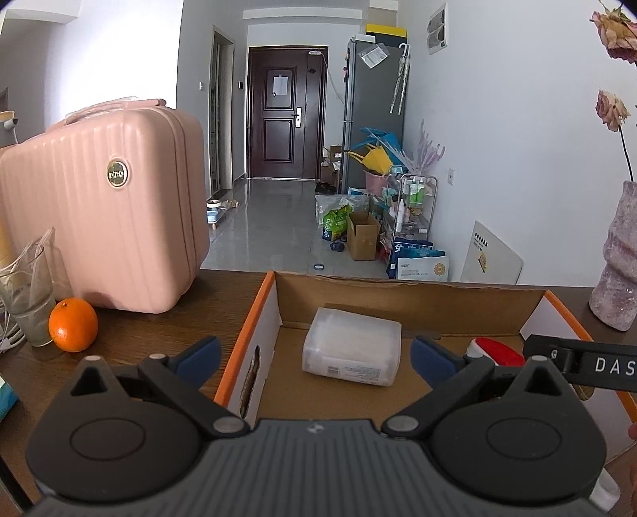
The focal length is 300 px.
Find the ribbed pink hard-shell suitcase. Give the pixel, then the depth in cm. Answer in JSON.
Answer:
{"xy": [107, 210], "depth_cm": 24.3}

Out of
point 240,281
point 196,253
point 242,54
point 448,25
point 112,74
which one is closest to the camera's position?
point 196,253

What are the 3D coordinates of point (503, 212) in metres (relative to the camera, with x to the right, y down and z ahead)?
(0.776, -0.220, 1.049)

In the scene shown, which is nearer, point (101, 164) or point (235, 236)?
point (101, 164)

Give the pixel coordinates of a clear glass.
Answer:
[28,302]

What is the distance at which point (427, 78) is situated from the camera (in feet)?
5.928

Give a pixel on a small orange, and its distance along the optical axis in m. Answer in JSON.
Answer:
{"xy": [73, 325], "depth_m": 0.232}

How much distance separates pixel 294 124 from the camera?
410.6cm

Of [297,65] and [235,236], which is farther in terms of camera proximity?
[297,65]

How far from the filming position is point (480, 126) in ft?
3.894

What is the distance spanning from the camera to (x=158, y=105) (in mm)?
277

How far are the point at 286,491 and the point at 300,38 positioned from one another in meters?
4.763

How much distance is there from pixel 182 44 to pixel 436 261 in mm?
2603

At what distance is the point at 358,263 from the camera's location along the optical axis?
214.7cm

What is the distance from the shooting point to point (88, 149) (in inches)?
8.25

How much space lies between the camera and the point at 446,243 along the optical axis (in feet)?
5.370

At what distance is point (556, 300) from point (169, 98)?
8.883ft

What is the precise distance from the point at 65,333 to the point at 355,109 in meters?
2.796

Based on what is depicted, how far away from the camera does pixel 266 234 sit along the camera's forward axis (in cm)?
259.1

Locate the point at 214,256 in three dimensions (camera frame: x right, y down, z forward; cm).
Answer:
(-77.6, -6.4, 216.7)
